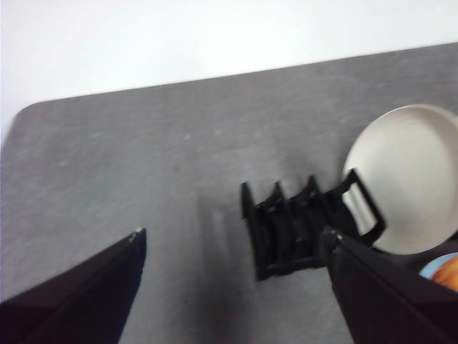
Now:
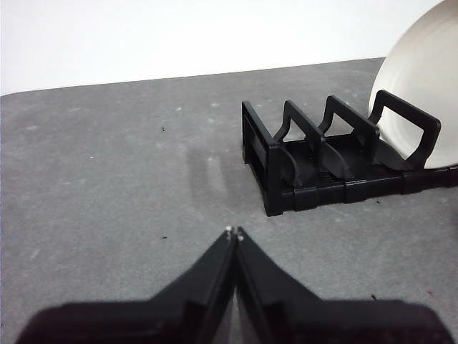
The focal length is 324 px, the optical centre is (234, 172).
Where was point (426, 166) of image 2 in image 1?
[373, 246]
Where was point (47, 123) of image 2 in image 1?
[76, 156]
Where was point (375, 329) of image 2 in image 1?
on the gripper
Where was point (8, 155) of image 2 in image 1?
[54, 201]
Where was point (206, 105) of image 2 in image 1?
[210, 133]
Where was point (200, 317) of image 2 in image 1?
on the gripper
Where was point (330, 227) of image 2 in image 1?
[299, 294]
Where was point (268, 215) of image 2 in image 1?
[258, 280]
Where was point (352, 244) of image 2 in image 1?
[312, 311]
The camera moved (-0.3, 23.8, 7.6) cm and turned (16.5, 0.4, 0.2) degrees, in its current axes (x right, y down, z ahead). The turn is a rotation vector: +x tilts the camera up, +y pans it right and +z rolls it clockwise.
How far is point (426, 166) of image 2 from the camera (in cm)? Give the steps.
Match in image 1: (373, 246)
Lens distortion: small
Without the rotation = (373, 246) rotated by (-16.5, -0.4, -0.2) degrees = (387, 353)
Disparity in y = 353 - 166 = 187 px
Pixels from centre = 353 - 172 = 181 px
Depth = (focal length · move down - pixels from centre · move ahead) / disparity = (324 · 23.8 - 181 · 7.6) / 187 = (7711.2 - 1375.6) / 187 = 6335.6 / 187 = 33.9 cm
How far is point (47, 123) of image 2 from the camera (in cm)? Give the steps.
Match in image 1: (76, 156)
Lens distortion: small
Without the rotation = (76, 156) rotated by (-16.5, -0.4, -0.2) degrees = (69, 252)
Disparity in y = 252 - 123 = 129 px
Pixels from centre = 252 - 172 = 80 px
Depth = (focal length · move down - pixels from centre · move ahead) / disparity = (324 · 23.8 - 80 · 7.6) / 129 = (7711.2 - 608) / 129 = 7103.2 / 129 = 55.1 cm
